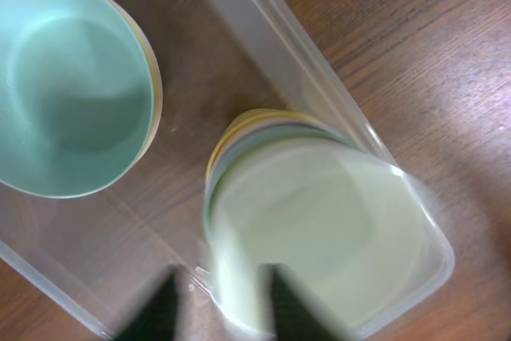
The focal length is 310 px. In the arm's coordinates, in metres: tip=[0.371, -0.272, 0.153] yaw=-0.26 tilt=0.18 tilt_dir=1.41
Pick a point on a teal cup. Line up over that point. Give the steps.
Teal cup: at (40, 75)
Where the gripper would land: (230, 159)
Error right in the image ~ -0.129 m
Error up in the image ~ 0.063 m
Image right, in the arm's axes = (cos(yaw), sin(yaw)) = (cos(-0.26), sin(-0.26)) = (0.966, -0.257)
Image up, in the arm's axes = (-sin(yaw), cos(yaw)) = (0.257, 0.966)
Move = error right * image right + error up * image up = -0.129 * (0.966, -0.257) + 0.063 * (0.257, 0.966) = (-0.108, 0.094) m
Goal = tip + move = (0.371, -0.272) + (-0.108, 0.094) = (0.263, -0.178) m
Distance to move = sqrt((-0.108)**2 + 0.094**2) = 0.143 m
Lined up to begin with (within 0.02 m)? 0.143 >= 0.02, so no
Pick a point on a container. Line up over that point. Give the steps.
Container: at (90, 245)
Where the gripper would land: (230, 159)
Error right in the image ~ -0.125 m
Error up in the image ~ -0.082 m
Image right, in the arm's axes = (cos(yaw), sin(yaw)) = (cos(-0.26), sin(-0.26)) = (0.966, -0.257)
Image up, in the arm's axes = (-sin(yaw), cos(yaw)) = (0.257, 0.966)
Move = error right * image right + error up * image up = -0.125 * (0.966, -0.257) + (-0.082) * (0.257, 0.966) = (-0.142, -0.047) m
Goal = tip + move = (0.371, -0.272) + (-0.142, -0.047) = (0.229, -0.319) m
Distance to move = sqrt((-0.142)**2 + (-0.047)**2) = 0.150 m
Lined up to begin with (within 0.02 m)? 0.150 >= 0.02, so no
